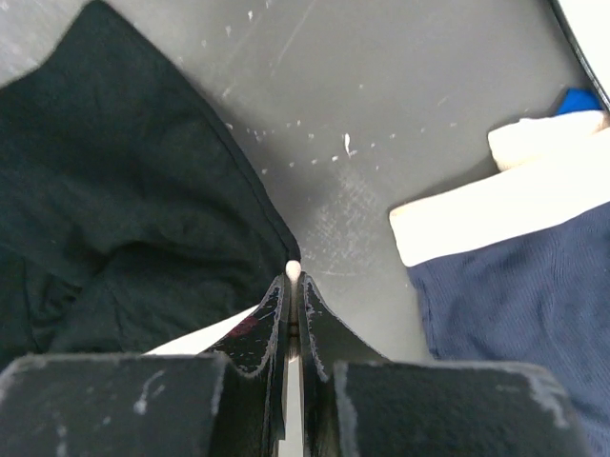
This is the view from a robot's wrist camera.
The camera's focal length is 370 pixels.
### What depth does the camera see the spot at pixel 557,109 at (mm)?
211

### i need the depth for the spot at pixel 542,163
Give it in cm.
19.7

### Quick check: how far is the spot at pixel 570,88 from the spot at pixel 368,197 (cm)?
12.8

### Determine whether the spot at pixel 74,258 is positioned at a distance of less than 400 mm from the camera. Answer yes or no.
yes

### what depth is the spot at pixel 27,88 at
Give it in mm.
192

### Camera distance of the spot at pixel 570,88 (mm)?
208

